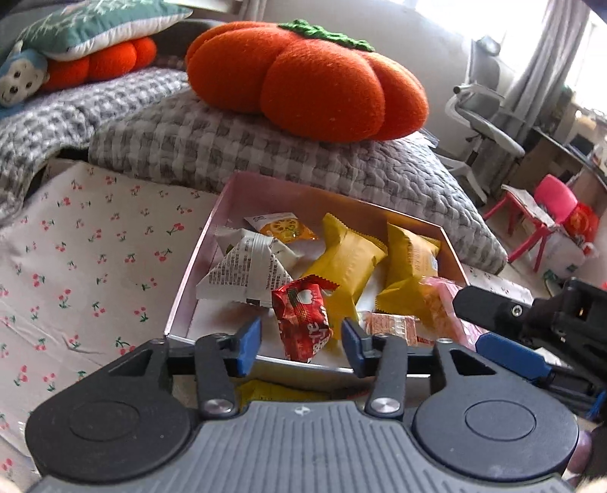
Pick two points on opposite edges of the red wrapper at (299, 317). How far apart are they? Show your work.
Actual size: about 3.1 cm
Edge pixels: (276, 315), (327, 321)
Size in the image = sqrt((327 - 276)^2 + (321 - 315)^2) = 51 px
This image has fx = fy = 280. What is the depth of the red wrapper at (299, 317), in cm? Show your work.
Depth = focal length * actual size / size in the image = 280 * 3.1 / 51 = 17.0 cm
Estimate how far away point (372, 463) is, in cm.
4.2
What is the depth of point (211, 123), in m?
0.298
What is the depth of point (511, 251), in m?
1.238
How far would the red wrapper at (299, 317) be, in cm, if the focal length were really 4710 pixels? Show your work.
Depth = focal length * actual size / size in the image = 4710 * 3.1 / 51 = 286.3 cm
